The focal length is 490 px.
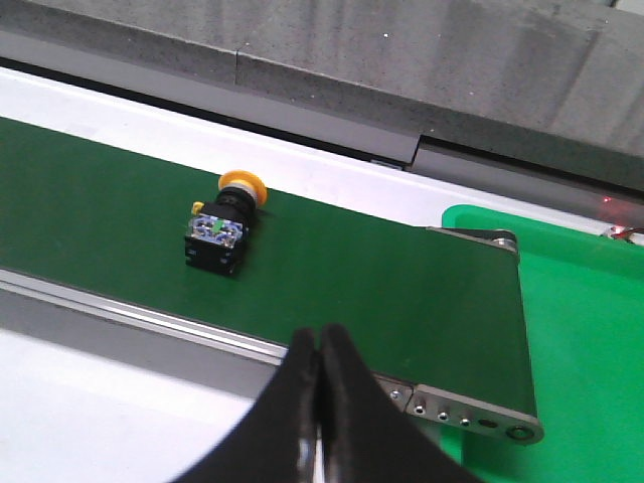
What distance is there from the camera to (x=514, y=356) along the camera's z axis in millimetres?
326

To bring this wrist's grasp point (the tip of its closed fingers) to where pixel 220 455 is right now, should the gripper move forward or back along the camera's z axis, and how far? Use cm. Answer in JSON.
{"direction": "back", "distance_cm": 4.9}

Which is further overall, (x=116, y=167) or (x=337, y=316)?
(x=116, y=167)

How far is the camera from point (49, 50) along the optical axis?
0.592 metres

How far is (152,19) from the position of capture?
567mm

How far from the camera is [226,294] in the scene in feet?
1.077

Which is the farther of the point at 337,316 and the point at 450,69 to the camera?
the point at 450,69

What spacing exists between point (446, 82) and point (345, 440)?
56.3cm

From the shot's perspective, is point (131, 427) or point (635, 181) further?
point (635, 181)

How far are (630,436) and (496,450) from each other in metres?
0.112

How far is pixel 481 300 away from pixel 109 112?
1.522 feet

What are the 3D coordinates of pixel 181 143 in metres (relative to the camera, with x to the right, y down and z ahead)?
(-0.155, -0.098, 0.562)

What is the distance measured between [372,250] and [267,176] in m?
0.202

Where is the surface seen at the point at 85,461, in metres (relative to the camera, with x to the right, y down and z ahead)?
(-0.141, 0.140, 0.301)

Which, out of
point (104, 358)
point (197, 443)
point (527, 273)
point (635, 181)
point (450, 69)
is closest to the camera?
point (197, 443)

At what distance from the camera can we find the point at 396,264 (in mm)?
375

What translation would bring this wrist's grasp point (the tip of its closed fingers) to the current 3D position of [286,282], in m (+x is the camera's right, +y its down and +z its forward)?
(-0.025, 0.004, 0.228)

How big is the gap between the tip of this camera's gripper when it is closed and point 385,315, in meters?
0.225

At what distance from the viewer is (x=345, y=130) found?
0.583m

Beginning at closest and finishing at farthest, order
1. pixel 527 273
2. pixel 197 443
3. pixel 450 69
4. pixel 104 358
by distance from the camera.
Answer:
pixel 197 443
pixel 104 358
pixel 527 273
pixel 450 69

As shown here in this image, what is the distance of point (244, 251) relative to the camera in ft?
1.177

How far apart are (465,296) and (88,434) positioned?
10.53 inches

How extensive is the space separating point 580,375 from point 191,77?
1.617 feet

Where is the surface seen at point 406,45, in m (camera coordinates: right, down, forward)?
(0.112, -0.236, 0.638)

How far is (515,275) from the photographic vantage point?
385 millimetres

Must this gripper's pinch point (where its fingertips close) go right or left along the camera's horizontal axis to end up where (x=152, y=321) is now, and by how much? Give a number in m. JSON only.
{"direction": "left", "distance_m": 0.107}

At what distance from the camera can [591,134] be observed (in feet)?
1.747
